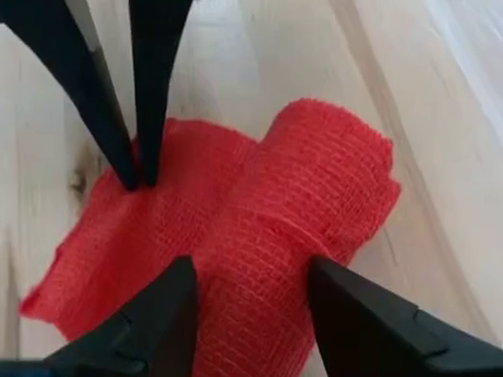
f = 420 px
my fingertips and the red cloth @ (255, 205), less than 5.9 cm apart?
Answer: yes
